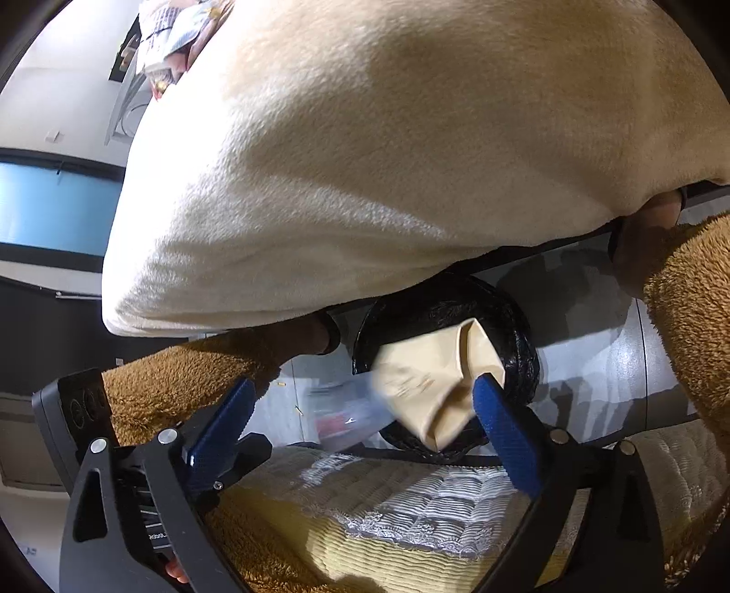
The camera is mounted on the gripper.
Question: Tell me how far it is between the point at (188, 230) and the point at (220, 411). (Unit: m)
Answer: 0.077 m

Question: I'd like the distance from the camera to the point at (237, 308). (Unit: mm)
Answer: 213 mm

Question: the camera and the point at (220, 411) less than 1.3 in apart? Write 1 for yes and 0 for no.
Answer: 0

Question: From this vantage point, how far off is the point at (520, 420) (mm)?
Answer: 76 mm

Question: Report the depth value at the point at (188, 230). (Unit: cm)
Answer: 10.3 cm

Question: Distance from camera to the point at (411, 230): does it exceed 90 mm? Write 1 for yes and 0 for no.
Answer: 1

